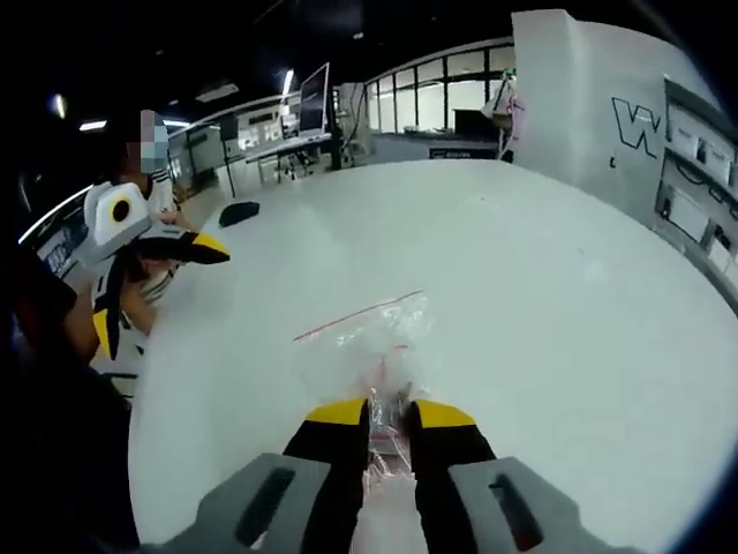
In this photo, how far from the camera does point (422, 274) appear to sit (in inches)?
10.02

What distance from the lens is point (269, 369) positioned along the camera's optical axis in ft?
0.543

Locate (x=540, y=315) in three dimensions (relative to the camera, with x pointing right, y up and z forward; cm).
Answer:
(14.8, -2.7, 19.6)

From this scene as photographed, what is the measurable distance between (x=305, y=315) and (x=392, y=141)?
279.7cm

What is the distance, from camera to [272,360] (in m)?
0.173

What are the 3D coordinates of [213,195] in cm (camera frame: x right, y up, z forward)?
(-316.0, 171.0, 348.1)

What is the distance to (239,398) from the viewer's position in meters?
0.143

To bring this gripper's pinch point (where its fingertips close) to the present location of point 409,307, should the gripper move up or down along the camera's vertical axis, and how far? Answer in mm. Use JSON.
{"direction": "up", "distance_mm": 37}

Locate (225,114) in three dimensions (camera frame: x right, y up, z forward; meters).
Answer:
(-3.412, 3.723, 3.392)

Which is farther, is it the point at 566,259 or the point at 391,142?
the point at 391,142

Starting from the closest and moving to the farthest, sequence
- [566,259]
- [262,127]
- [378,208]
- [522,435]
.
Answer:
[522,435]
[566,259]
[378,208]
[262,127]

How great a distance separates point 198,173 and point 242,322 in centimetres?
587.3

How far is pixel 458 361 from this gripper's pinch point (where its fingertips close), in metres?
0.059

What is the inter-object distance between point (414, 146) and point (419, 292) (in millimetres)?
2410

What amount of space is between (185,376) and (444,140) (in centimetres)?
251.2

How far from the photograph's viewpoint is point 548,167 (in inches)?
72.19

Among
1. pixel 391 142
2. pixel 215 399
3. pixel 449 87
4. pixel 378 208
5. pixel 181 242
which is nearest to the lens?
pixel 215 399

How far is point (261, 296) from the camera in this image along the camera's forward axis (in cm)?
23.7

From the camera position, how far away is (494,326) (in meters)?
0.192

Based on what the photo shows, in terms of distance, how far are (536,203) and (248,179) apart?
375.2 centimetres

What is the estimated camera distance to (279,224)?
1.291 feet

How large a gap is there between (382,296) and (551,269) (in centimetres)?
21.7

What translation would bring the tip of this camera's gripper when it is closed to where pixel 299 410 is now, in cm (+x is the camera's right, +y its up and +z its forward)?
(-6.8, -2.6, 1.3)

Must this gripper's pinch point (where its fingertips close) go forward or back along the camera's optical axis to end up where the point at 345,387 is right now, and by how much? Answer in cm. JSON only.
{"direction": "forward", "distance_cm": 2.6}

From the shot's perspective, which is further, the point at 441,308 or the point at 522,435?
the point at 441,308

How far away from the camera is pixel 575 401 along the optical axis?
0.405 feet

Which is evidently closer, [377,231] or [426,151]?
[377,231]
